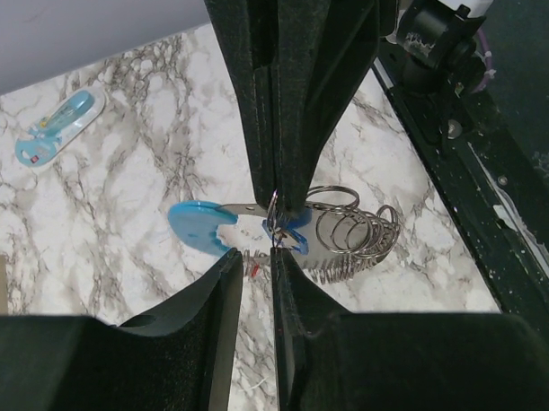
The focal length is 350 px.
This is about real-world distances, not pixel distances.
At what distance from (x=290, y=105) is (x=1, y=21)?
2.202 feet

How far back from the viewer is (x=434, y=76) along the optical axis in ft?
1.562

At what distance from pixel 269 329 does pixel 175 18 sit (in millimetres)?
554

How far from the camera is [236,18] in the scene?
0.101m

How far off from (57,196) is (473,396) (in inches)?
24.06

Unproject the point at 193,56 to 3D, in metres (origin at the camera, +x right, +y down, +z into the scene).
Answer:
(-0.136, -0.250, 0.595)

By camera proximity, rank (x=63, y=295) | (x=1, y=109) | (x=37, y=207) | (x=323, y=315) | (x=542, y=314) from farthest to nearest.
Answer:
(x=1, y=109)
(x=37, y=207)
(x=63, y=295)
(x=542, y=314)
(x=323, y=315)

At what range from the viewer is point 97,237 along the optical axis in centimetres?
50.2

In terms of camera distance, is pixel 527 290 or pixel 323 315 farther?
pixel 527 290

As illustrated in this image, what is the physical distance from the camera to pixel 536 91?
0.507 meters

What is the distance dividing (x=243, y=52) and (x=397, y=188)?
1.369 feet

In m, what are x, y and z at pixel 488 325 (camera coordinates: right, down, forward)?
(0.020, 0.011, 0.033)

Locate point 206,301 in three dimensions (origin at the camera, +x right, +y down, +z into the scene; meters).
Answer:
(-0.017, 0.024, 0.088)

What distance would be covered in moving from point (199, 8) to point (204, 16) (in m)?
0.018

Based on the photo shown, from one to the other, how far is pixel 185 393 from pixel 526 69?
64.6 centimetres

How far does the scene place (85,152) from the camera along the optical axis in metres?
0.553

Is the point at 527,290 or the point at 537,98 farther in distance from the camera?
the point at 537,98

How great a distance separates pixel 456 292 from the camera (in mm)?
429

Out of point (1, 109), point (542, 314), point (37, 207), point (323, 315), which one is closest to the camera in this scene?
point (323, 315)

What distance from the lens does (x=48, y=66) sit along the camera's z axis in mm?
632

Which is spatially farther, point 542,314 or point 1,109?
point 1,109

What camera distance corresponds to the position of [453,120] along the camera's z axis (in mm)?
494

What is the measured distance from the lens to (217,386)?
9.0 cm
